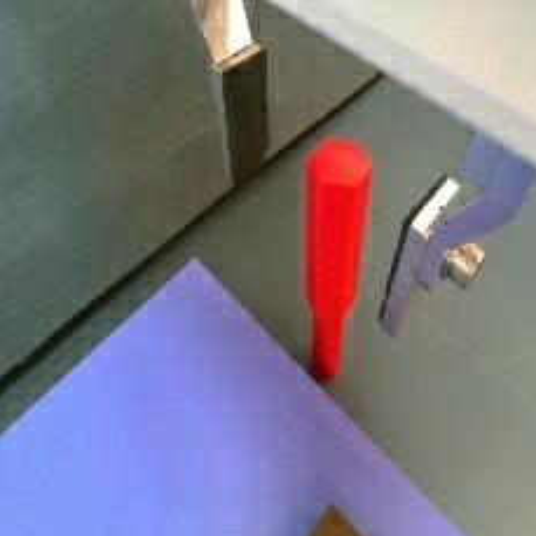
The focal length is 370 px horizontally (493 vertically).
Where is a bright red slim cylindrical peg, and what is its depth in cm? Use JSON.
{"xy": [340, 172], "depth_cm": 12.4}
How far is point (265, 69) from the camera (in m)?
0.157
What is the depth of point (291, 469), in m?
0.123
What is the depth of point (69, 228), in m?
0.215
